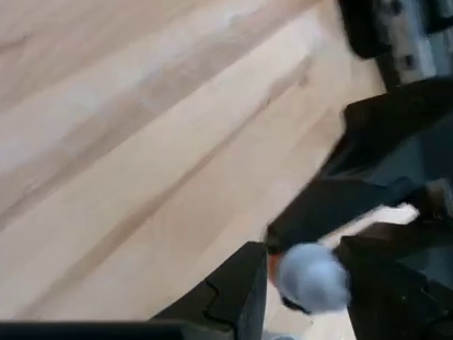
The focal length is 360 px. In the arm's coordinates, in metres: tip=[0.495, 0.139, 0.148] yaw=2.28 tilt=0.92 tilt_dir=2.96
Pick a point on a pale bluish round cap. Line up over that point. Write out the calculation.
Pale bluish round cap: at (313, 277)
Where the gripper would land: (303, 248)
Error right in the picture ≈ -0.011 m (as if seen from straight overhead; perspective puts the point's pixel right of the landing spot)
Error up in the picture ≈ -0.007 m
Picture right, in the arm's axes = (cos(yaw), sin(yaw)) = (cos(2.28), sin(2.28)) = (-0.651, 0.759)
Picture up, in the arm's axes = (-sin(yaw), cos(yaw)) = (-0.759, -0.651)
Move = error right * picture right + error up * picture up = -0.011 * (-0.651, 0.759) + (-0.007) * (-0.759, -0.651) = (0.012, -0.004) m
Goal = tip + move = (0.495, 0.139) + (0.012, -0.004) = (0.507, 0.135) m
Distance to move = sqrt(0.012^2 + (-0.004)^2) = 0.013 m
Lined up already (within 0.02 m)? 0.013 < 0.02, so yes
